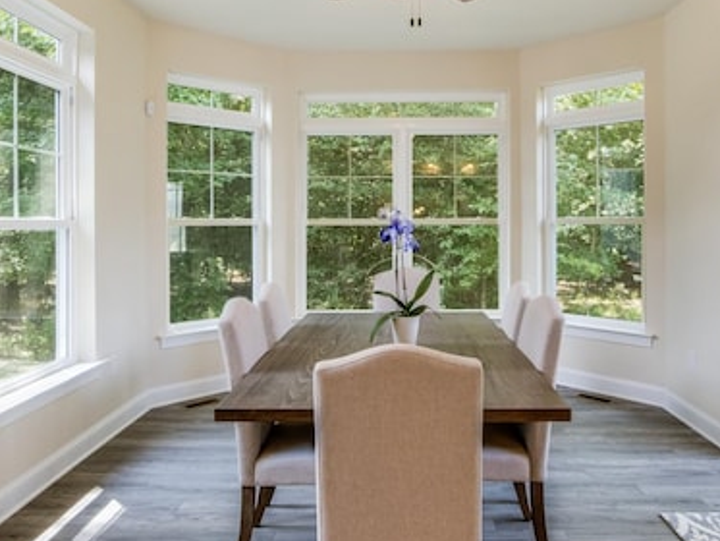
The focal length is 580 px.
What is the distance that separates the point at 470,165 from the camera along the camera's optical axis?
15.2 feet

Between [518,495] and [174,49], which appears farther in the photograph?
[174,49]

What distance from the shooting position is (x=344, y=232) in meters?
4.74

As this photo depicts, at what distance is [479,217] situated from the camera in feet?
15.3

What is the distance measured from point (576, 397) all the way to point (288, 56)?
11.3ft

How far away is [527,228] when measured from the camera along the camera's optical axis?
4501mm

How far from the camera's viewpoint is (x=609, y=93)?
415cm

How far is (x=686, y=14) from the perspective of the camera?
3.41 m

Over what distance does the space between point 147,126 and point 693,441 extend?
403cm

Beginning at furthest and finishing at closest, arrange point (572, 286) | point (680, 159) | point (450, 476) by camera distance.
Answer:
1. point (572, 286)
2. point (680, 159)
3. point (450, 476)

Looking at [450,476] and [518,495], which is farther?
[518,495]

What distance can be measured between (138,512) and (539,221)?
10.9 feet

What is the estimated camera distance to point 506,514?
257 centimetres

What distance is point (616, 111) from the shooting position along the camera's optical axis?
160 inches

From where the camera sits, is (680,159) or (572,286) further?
(572,286)

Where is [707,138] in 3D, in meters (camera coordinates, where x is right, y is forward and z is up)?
(2.09, 3.28, 0.80)

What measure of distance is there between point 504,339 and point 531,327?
0.62 feet

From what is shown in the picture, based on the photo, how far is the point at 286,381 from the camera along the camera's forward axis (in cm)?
215

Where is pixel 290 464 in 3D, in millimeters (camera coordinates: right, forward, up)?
(-242, 2143, -692)

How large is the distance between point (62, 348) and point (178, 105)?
1854 millimetres

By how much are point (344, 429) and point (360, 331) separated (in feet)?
4.87

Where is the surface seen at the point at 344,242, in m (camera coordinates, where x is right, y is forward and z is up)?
(-0.11, 4.75, 0.24)

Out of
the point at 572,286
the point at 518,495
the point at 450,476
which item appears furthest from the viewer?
the point at 572,286
